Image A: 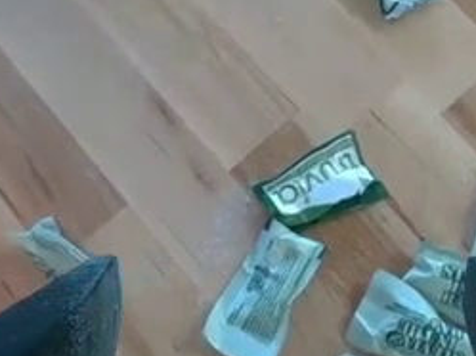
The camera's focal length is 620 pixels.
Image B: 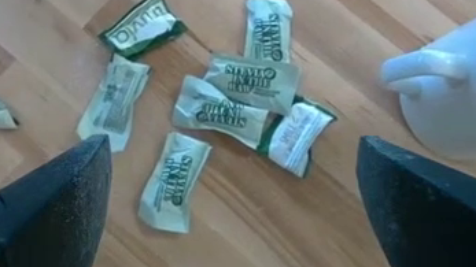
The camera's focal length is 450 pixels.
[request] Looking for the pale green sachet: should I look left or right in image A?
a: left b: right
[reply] b
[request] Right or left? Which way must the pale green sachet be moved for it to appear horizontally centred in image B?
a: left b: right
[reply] b
